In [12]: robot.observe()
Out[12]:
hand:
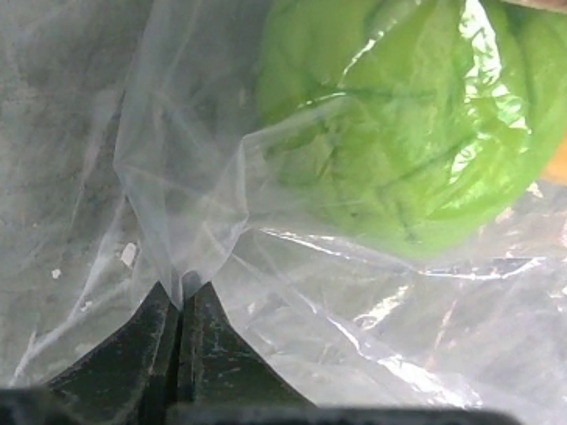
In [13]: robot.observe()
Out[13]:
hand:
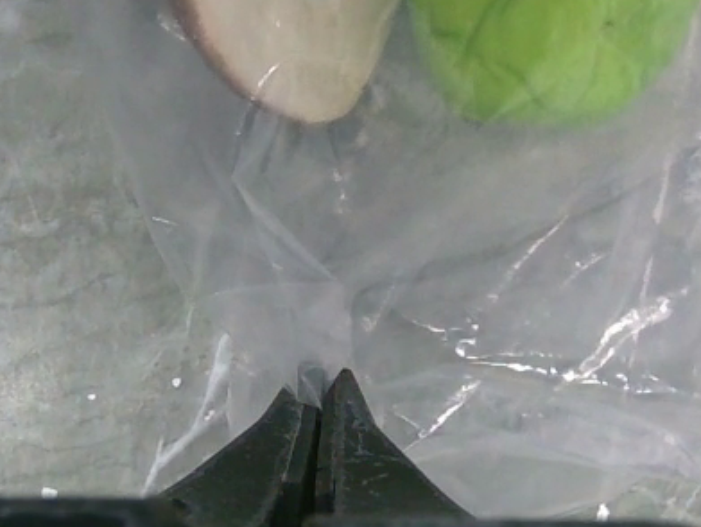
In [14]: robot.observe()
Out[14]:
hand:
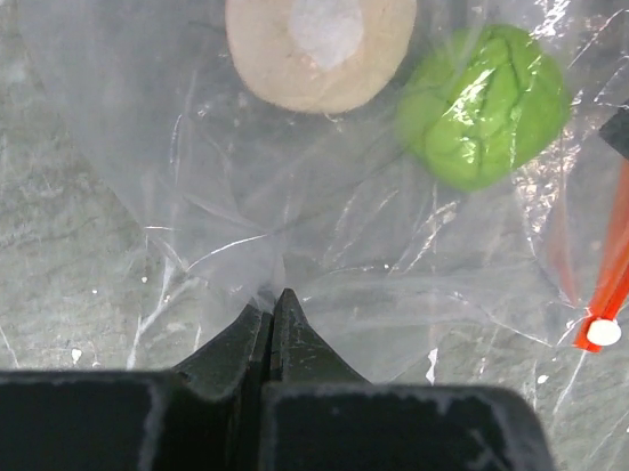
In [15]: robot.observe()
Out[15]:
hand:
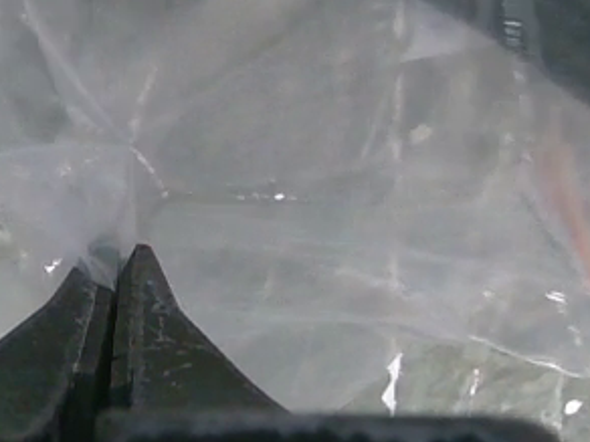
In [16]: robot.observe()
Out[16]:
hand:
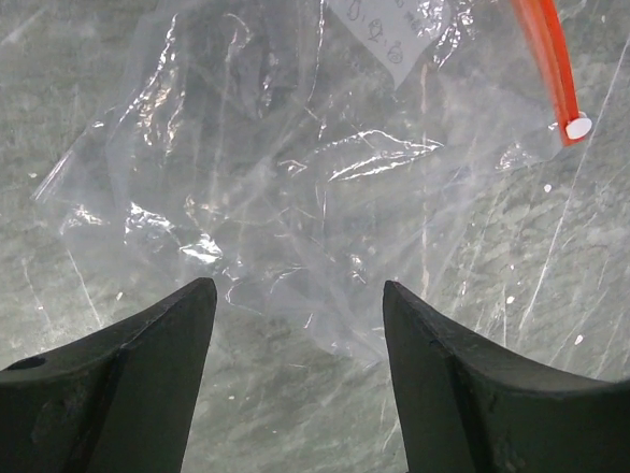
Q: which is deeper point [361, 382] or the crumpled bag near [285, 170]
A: point [361, 382]
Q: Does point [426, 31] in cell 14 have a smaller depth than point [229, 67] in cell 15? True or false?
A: true
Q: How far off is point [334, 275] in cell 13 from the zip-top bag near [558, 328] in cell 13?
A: about 0.083 m
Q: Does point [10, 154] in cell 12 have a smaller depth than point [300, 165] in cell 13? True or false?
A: true
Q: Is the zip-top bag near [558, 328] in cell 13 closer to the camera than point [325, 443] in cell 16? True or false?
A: true
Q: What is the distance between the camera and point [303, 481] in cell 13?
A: about 0.088 m
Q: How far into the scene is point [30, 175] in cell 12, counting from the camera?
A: about 0.141 m
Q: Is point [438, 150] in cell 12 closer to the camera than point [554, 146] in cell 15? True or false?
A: true
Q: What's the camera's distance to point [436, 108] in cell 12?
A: about 0.118 m
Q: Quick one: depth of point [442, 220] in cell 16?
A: about 0.303 m
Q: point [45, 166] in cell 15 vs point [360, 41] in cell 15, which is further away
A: point [360, 41] in cell 15
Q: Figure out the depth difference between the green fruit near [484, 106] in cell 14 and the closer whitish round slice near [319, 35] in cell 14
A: about 0.026 m
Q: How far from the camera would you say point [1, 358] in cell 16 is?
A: about 0.220 m
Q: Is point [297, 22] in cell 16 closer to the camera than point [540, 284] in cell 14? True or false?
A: true
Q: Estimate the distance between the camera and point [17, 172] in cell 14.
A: about 0.184 m
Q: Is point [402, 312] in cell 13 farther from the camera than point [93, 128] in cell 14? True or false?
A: true
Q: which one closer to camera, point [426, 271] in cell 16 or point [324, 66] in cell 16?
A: point [324, 66] in cell 16
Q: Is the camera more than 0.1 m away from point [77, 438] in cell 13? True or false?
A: true
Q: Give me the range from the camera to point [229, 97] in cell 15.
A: about 0.241 m
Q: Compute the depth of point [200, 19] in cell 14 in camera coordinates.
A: about 0.187 m
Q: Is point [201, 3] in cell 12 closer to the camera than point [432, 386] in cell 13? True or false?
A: true
